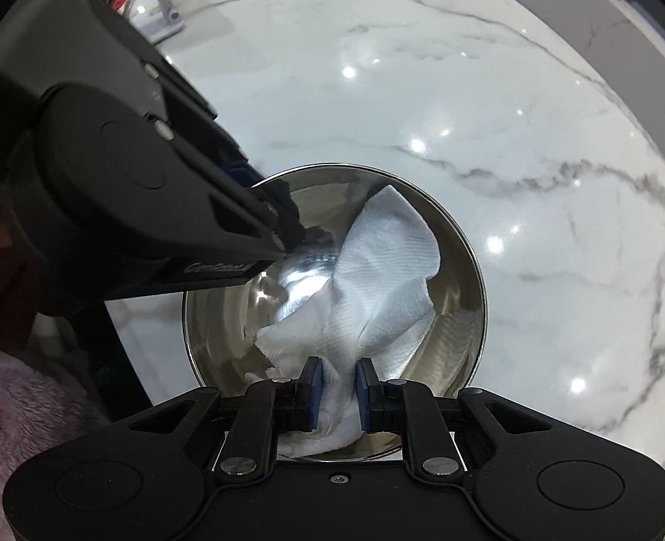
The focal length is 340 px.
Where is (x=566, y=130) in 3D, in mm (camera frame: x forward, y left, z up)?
(243, -211, 131)

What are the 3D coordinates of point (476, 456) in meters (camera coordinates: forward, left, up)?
(0.067, -0.034, -0.043)

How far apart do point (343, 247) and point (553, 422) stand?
0.11 meters

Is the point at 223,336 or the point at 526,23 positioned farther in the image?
the point at 526,23

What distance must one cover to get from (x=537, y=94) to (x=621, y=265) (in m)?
0.17

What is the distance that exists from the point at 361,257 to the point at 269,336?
0.170 feet

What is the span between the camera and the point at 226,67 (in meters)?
0.24

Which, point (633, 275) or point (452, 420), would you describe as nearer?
point (452, 420)

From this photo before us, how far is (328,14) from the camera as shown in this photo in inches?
10.50

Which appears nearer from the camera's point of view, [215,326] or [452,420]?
[452,420]

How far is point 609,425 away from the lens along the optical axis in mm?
178

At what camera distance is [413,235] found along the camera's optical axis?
0.444 ft

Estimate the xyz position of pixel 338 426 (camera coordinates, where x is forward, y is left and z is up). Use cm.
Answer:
(12.7, -0.2, -6.1)

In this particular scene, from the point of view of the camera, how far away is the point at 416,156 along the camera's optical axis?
0.22m

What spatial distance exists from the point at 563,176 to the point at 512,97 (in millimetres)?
84

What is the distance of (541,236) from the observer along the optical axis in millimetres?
214

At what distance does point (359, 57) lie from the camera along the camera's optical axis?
0.818 feet

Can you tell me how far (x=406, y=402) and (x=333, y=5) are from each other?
356 millimetres

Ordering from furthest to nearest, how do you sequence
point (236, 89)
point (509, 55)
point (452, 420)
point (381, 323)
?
point (509, 55), point (236, 89), point (381, 323), point (452, 420)

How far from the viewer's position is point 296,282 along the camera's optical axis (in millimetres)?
160

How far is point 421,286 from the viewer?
133mm

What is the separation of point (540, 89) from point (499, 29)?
0.10m

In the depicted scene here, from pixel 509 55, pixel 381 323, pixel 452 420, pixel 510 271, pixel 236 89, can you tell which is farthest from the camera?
pixel 509 55
